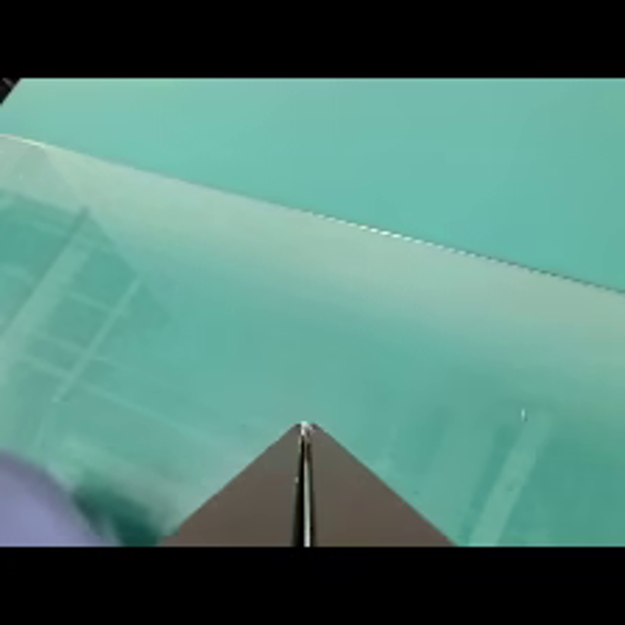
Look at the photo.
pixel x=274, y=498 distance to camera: 12.3 cm
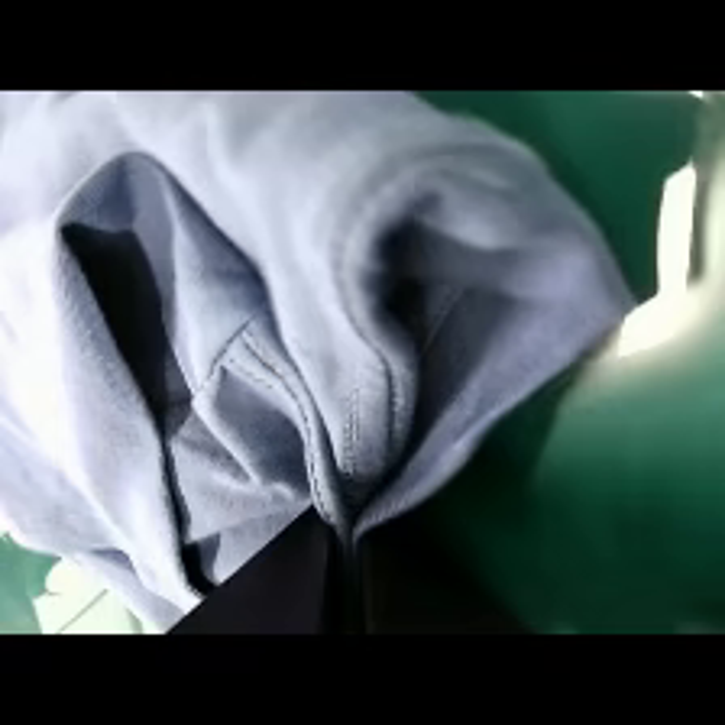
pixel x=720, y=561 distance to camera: 9.6 cm
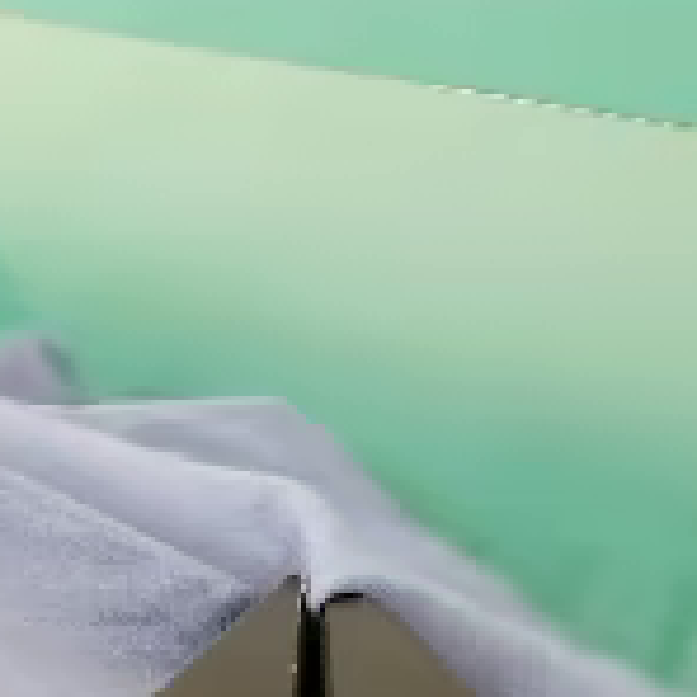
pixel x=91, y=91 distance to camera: 78.8 cm
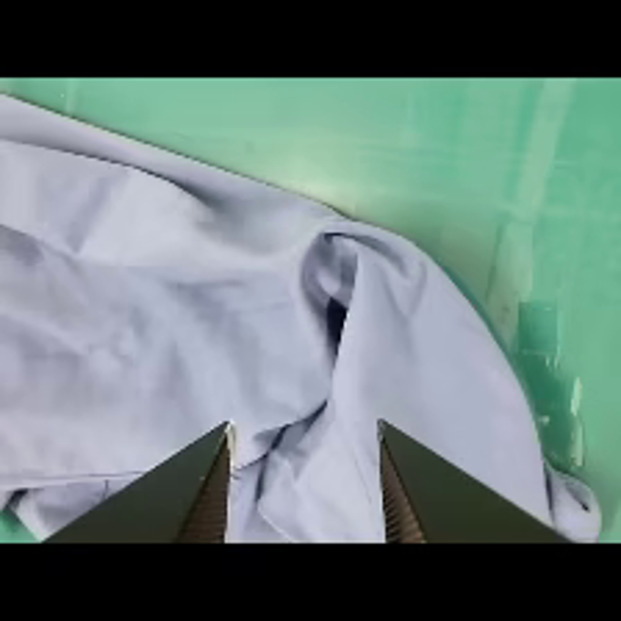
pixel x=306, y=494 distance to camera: 38.0 cm
